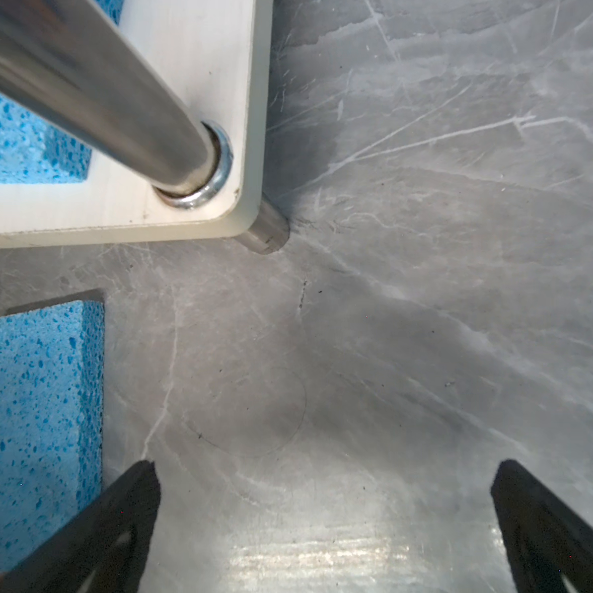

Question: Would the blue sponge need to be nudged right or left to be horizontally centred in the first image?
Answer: Right

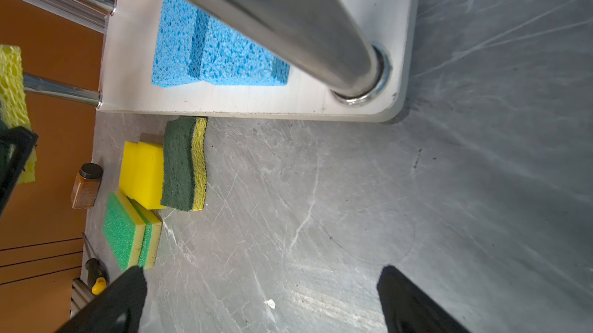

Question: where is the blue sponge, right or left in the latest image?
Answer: Left

